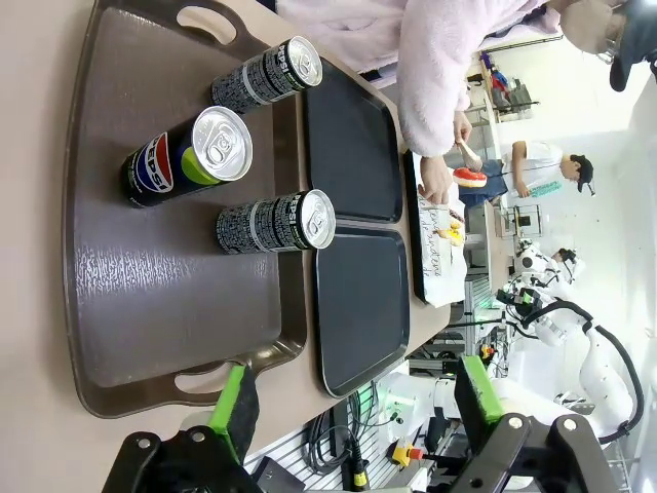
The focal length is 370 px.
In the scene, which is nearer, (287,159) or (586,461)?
(586,461)

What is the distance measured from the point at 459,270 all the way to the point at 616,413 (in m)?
0.658

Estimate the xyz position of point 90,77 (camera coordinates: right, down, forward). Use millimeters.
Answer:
(-206, -151, 252)

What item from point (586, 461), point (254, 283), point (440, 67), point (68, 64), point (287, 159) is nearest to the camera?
point (586, 461)

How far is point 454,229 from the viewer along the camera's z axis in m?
1.012

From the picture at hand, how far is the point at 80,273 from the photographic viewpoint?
24.8 cm

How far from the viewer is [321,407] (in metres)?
0.513

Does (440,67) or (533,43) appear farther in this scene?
(533,43)

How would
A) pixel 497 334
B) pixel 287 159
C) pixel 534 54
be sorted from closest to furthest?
pixel 287 159 < pixel 497 334 < pixel 534 54

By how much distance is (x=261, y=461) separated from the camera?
0.596 meters

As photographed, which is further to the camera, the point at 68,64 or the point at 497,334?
the point at 497,334

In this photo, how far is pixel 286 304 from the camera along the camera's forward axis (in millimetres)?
451

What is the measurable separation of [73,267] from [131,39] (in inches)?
8.69

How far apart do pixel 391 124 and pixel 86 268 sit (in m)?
0.703

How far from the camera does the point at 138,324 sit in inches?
11.39

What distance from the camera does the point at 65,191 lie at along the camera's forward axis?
23.5 cm

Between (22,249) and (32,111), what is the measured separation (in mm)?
108

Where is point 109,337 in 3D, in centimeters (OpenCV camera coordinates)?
(-18.0, 7.0, 26.5)

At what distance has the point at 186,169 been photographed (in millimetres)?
224

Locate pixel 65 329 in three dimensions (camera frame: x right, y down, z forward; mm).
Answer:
(-201, 59, 231)

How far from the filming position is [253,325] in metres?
0.408

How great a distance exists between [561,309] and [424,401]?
50.9 cm

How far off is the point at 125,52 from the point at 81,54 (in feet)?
0.161
